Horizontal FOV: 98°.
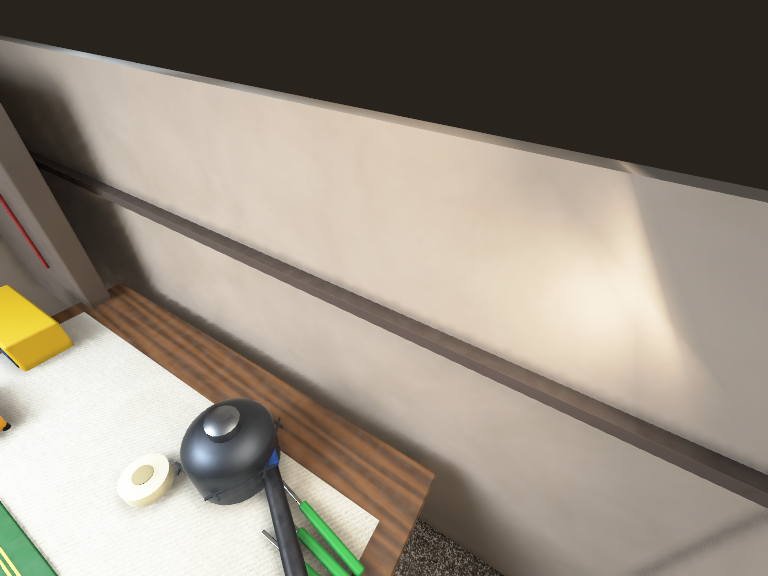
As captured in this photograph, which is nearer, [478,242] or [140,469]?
[478,242]

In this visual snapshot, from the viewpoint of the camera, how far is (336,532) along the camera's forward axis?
1024 mm

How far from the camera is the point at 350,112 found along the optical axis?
2.513ft

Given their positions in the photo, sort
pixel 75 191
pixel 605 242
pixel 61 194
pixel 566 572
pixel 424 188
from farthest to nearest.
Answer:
1. pixel 61 194
2. pixel 75 191
3. pixel 566 572
4. pixel 424 188
5. pixel 605 242

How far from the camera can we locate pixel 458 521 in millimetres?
1514

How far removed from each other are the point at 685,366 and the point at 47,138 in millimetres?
2572

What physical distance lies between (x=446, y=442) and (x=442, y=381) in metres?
0.320

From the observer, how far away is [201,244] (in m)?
1.398

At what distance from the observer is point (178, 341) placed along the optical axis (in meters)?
1.563

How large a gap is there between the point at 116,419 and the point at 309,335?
2.507ft

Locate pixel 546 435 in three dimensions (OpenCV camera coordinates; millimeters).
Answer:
(463, 420, 960)

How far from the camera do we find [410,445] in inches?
54.36

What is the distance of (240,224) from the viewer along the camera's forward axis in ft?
3.887

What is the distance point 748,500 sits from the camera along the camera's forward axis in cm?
74.8

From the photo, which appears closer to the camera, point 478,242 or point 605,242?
point 605,242

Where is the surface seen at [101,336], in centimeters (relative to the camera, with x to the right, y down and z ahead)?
(-129.9, 22.3, 155.0)

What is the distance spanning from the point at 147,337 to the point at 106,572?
0.916m

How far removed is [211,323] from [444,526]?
154.3 cm

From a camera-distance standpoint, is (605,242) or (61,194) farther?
(61,194)

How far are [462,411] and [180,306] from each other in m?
1.622

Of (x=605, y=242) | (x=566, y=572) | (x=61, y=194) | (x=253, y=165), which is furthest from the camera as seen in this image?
(x=61, y=194)

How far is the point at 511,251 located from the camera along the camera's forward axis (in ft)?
2.390

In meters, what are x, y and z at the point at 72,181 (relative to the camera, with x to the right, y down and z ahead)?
(-1.492, -0.510, 1.614)
